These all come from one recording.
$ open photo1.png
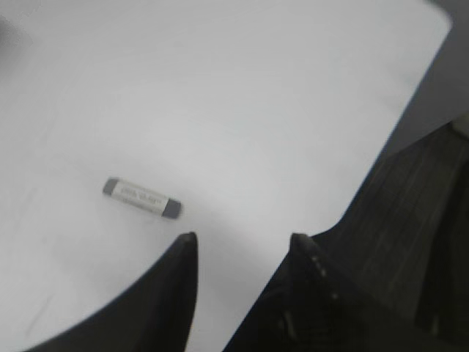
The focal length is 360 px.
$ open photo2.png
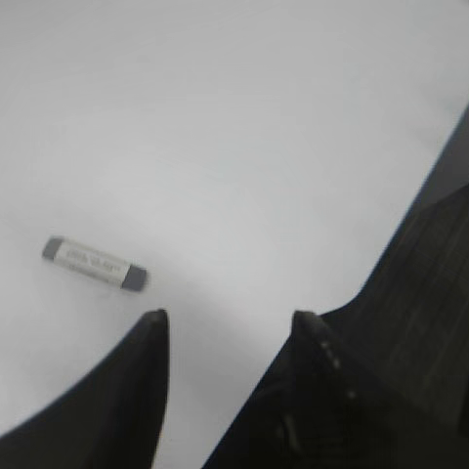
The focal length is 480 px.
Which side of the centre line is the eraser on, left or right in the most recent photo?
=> left
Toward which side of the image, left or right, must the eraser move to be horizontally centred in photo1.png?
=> right
